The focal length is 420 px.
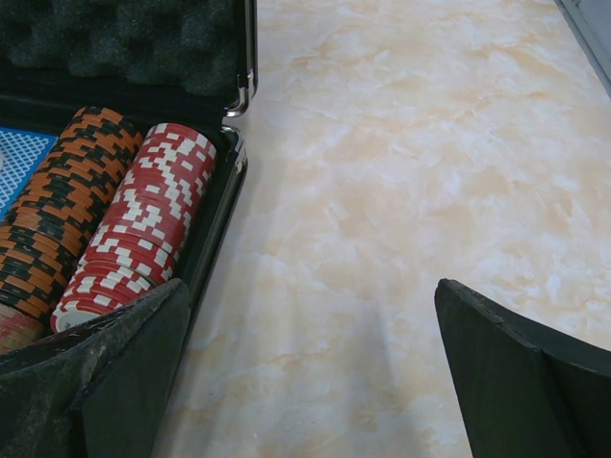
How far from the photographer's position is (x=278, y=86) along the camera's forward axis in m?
0.306

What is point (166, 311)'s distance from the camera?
12.8 centimetres

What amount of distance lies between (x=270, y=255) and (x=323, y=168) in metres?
0.070

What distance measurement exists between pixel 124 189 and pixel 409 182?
163 mm

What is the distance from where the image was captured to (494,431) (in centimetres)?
9.9

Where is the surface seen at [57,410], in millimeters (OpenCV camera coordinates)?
(-44, 33, 76)

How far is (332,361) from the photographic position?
0.663ft

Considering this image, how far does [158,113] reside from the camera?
231mm

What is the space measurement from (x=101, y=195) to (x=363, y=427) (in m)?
0.166

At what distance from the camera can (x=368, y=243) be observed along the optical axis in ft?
0.779

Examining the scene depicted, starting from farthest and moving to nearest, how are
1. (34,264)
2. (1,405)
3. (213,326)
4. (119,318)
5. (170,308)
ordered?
(213,326) > (34,264) > (170,308) > (119,318) > (1,405)

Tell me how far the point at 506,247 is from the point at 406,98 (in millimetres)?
132

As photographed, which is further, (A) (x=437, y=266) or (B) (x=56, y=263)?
(A) (x=437, y=266)

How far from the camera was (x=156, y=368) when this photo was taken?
0.392ft

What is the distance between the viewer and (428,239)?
23.9 centimetres

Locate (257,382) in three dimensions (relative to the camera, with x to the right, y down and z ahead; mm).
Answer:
(-22, 72, 197)

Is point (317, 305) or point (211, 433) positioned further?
point (317, 305)

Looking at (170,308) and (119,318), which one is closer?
(119,318)

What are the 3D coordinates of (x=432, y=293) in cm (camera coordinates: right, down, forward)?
(6.9, 3.5, 22.1)

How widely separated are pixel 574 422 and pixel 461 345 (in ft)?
0.180

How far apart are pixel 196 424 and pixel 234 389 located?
0.022 m

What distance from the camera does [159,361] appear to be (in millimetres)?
122

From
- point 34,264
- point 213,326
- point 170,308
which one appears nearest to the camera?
point 170,308
